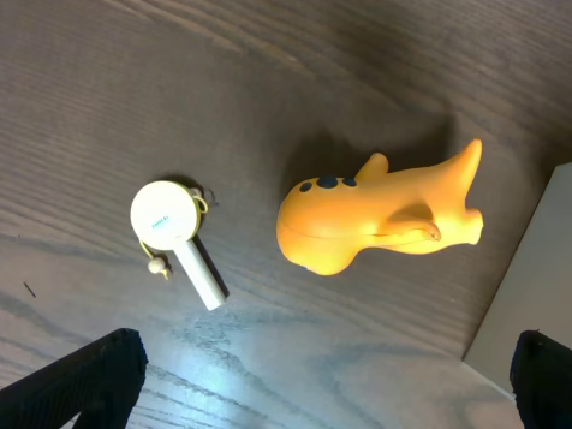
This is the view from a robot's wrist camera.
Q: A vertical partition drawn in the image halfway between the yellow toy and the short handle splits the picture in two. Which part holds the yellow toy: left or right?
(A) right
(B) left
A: (A)
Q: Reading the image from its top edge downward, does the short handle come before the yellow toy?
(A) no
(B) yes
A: (A)
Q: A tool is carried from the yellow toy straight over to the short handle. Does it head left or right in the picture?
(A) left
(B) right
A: (A)
